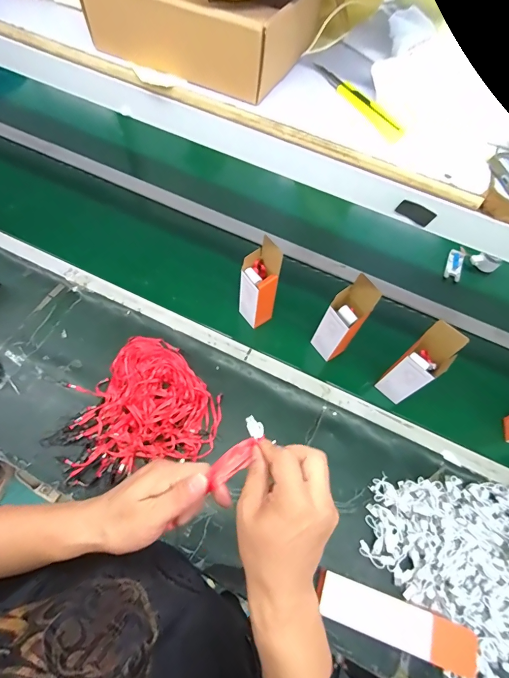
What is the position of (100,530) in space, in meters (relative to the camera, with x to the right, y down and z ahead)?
(-0.138, 0.171, 0.317)

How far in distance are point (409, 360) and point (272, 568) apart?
513 millimetres

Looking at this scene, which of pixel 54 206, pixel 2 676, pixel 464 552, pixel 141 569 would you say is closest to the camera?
pixel 2 676

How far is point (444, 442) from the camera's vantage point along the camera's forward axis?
0.790 m

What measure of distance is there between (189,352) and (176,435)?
0.208 m

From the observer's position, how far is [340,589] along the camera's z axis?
0.602 m

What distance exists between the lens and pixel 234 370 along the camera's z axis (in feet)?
2.671

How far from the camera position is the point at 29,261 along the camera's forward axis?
935mm

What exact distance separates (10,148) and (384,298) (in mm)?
1230

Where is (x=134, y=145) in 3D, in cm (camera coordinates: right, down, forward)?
(-43.5, -70.0, 128.4)

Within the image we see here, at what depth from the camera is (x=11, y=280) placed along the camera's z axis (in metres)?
0.905

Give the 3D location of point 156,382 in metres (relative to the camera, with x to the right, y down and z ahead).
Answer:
(-0.215, 0.095, 0.780)

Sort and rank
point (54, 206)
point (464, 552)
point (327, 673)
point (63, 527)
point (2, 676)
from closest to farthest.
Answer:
point (2, 676)
point (327, 673)
point (63, 527)
point (464, 552)
point (54, 206)

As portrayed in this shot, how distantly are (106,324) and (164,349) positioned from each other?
0.161m

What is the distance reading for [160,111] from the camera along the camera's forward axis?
16.73 inches

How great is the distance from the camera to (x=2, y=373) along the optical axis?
2.611 feet

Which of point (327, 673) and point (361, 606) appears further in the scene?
point (361, 606)

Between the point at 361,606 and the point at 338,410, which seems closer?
the point at 361,606

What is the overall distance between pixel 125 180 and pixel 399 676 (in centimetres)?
131.5

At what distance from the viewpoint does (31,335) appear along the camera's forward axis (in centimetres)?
84.0

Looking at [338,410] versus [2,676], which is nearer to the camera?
[2,676]

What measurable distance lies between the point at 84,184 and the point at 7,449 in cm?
76.8

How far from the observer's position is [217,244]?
41.36 inches
